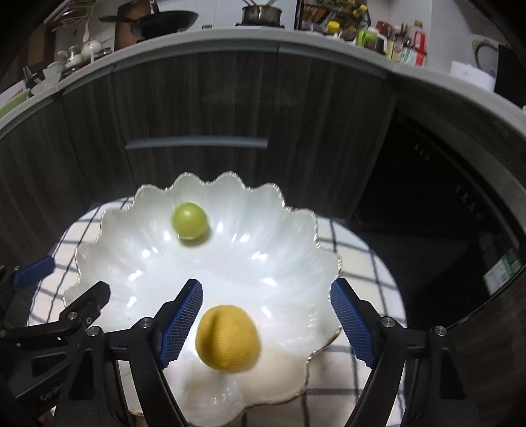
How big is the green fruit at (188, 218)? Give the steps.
True size ≈ 4.7 cm
Endpoints: (181, 204), (198, 238)
Size in the image = sqrt((198 - 181)^2 + (238 - 204)^2) = 38 px
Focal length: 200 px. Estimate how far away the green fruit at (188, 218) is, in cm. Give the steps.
Depth = focal length * true size / size in the image = 200 * 4.7 / 38 = 24.7 cm
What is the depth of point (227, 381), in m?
0.14
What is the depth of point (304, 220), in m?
0.23
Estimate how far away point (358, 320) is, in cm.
7.5
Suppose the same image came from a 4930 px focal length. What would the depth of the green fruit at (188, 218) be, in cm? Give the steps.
Depth = focal length * true size / size in the image = 4930 * 4.7 / 38 = 609.8 cm
